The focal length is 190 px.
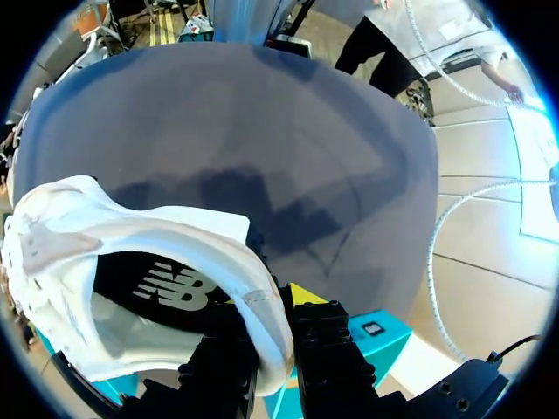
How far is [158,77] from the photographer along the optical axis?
24.4cm

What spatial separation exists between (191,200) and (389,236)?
47.2 centimetres

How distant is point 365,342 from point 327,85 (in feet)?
1.948

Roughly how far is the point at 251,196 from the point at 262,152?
0.273 ft

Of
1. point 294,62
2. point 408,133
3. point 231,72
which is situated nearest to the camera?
point 231,72

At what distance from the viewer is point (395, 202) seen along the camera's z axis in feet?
1.374

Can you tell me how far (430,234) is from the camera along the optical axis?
491 mm

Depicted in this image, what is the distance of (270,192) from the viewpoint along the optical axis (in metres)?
0.331

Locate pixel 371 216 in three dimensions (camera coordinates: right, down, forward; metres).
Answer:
(0.222, 0.006, 0.398)

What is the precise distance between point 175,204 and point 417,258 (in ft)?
2.303

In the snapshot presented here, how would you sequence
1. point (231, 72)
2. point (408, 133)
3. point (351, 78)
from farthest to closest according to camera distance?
point (408, 133) > point (351, 78) > point (231, 72)

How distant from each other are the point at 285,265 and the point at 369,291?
271mm

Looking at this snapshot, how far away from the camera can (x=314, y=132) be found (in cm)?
34.2

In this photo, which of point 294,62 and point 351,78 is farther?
point 351,78

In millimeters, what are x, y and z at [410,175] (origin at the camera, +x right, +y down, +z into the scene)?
(391, -114, 432)

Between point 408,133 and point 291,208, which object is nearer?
point 291,208

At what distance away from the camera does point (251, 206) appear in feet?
1.065

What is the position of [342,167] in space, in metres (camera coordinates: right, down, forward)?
(0.137, -0.098, 0.366)

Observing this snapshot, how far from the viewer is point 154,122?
0.260 meters

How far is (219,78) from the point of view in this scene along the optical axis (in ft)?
0.926

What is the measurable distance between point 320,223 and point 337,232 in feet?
0.154

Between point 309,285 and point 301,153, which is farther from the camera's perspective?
point 309,285

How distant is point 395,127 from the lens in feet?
1.325
